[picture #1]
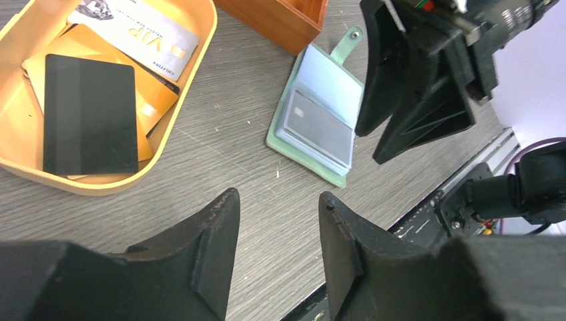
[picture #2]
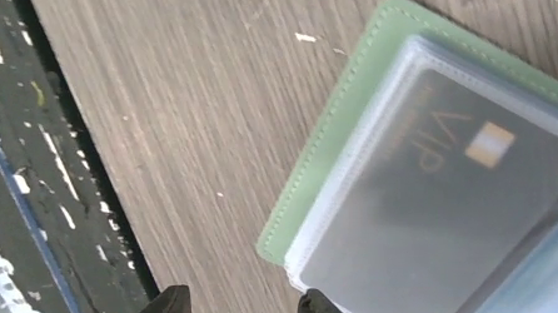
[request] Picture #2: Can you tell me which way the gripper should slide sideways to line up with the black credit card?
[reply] right
